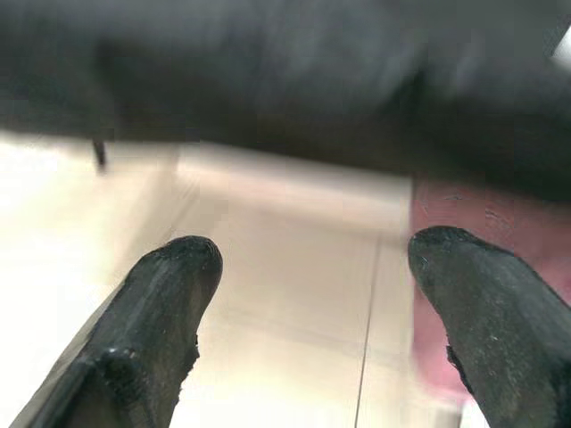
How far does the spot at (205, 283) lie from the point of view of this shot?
Roughly 8.9 cm.
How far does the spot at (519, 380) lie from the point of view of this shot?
Roughly 6.1 cm.
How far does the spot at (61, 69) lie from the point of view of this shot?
Roughly 15.3 cm.
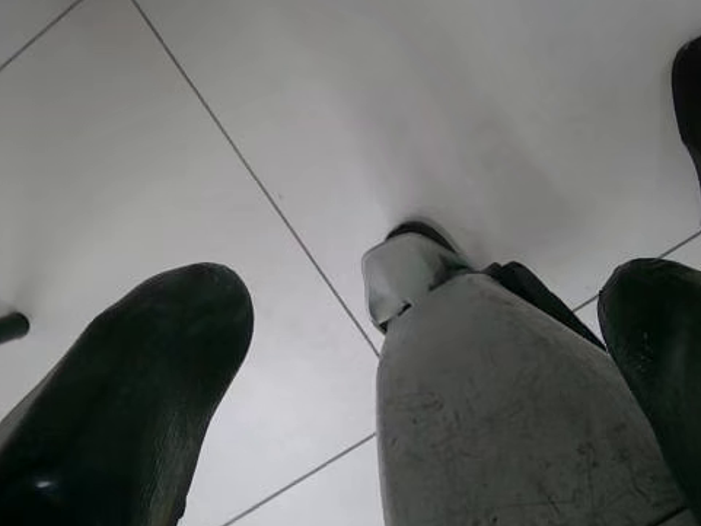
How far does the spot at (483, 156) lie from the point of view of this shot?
Roughly 57.0 cm.
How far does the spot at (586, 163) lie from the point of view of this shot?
Roughly 55.9 cm.
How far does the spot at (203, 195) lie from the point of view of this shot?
Roughly 60.5 cm.
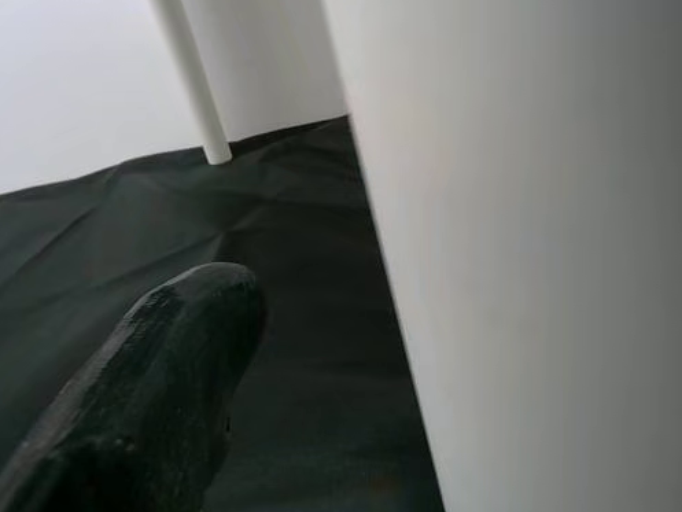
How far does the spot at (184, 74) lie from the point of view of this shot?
Roughly 53.3 cm.
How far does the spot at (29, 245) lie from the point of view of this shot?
Roughly 48.1 cm.
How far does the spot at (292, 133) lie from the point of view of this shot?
Roughly 59.2 cm.
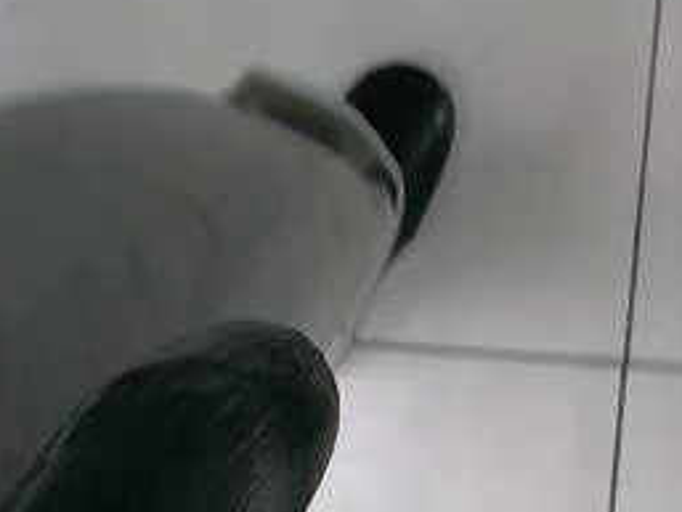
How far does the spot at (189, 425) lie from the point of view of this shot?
Roughly 7.8 cm.
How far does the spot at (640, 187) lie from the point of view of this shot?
Roughly 59.3 cm.
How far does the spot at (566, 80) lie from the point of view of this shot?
Roughly 59.1 cm.
